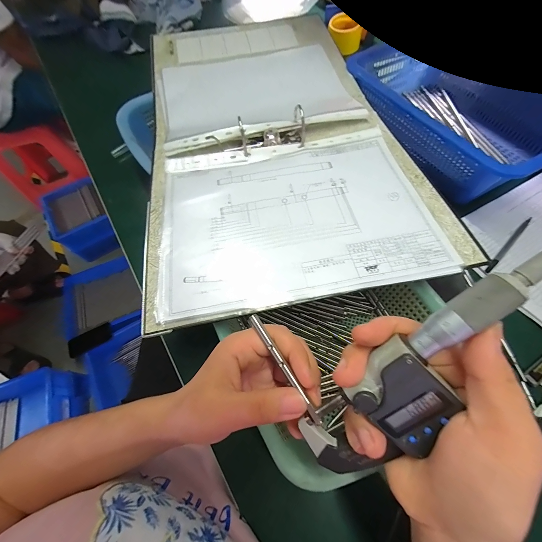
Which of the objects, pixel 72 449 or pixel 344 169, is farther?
pixel 344 169

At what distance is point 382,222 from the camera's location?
28.5 centimetres

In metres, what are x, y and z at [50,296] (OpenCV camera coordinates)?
(-0.897, 0.103, 1.039)

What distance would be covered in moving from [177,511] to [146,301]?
18.1 centimetres

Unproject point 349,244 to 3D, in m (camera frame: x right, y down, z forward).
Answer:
(0.084, -0.028, 0.274)

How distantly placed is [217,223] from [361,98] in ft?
1.067

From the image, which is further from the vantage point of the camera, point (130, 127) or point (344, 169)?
point (130, 127)

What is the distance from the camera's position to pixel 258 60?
1.567ft

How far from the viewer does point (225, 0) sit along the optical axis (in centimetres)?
74.0

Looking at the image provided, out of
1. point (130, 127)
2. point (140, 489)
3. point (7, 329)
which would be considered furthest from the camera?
point (7, 329)

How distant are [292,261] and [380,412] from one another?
6.37 inches

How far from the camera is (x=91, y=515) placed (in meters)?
0.178

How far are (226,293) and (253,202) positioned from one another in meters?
0.123

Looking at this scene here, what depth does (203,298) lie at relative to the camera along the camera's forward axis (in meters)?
0.256

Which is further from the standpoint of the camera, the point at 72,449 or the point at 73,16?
the point at 73,16

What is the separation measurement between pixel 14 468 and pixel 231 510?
187 mm

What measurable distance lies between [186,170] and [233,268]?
0.171 m

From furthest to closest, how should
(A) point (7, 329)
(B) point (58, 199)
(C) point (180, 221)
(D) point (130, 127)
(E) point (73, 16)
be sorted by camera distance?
(B) point (58, 199) > (A) point (7, 329) > (E) point (73, 16) > (D) point (130, 127) > (C) point (180, 221)

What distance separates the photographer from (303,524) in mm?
266

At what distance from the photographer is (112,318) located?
3.361 ft

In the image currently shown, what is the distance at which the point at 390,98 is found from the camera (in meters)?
0.398

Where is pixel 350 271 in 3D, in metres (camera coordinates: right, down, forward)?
(0.080, 0.001, 0.258)

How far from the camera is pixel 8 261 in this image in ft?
2.345
